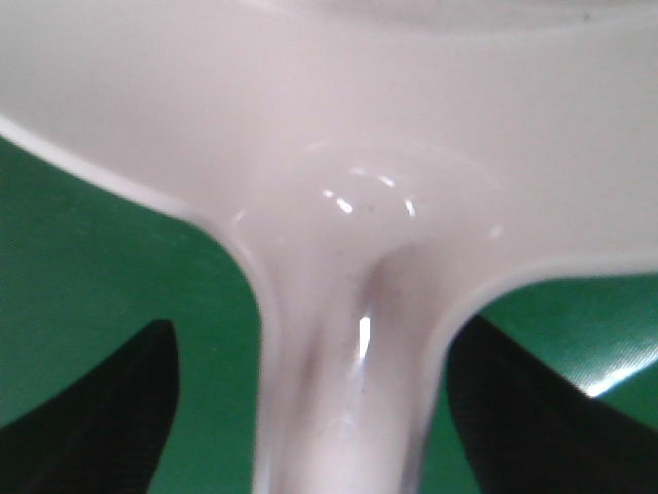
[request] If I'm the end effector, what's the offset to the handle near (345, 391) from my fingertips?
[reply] 0.3in right, then 0.1in down, then 0.5in back.
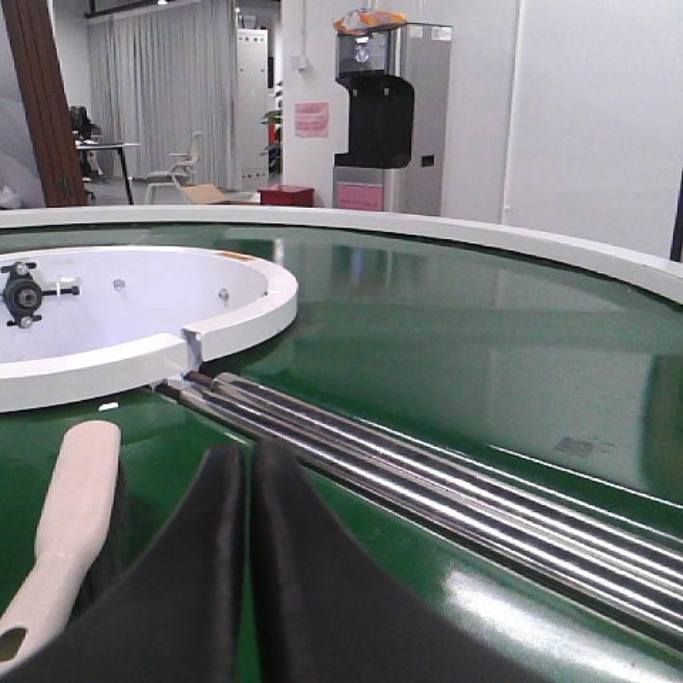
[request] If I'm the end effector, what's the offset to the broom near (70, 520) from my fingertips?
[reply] 3.4in left, then 6.3in down, then 7.9in forward.
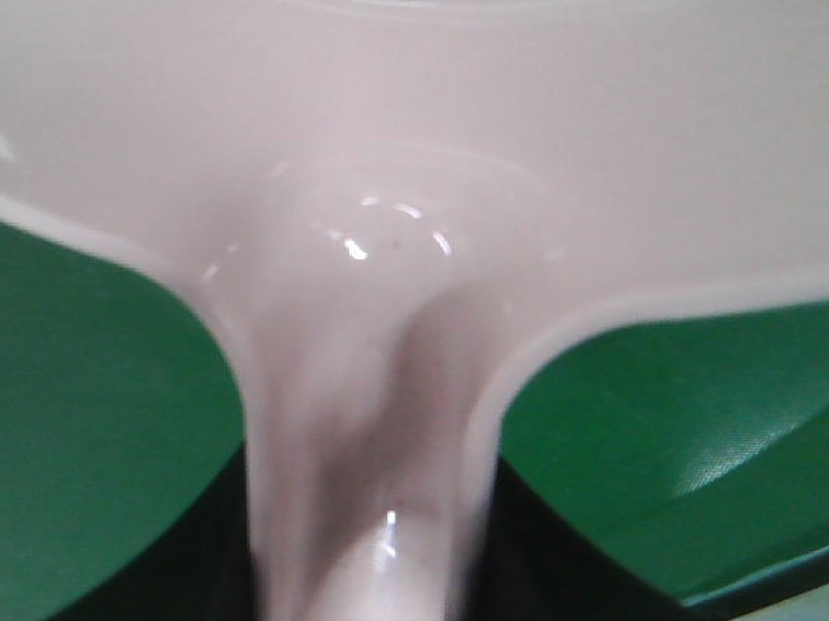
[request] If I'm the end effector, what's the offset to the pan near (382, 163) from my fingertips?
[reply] 0.2in right, then 2.0in up, then 0.7in forward.
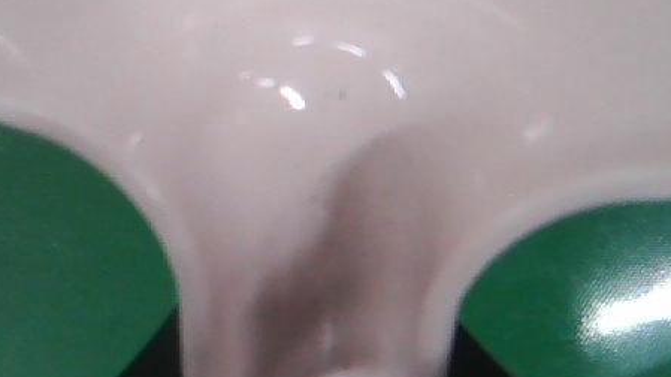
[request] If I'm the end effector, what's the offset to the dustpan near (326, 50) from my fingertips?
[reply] 0.1in right, then 1.7in up, then 0.6in forward.
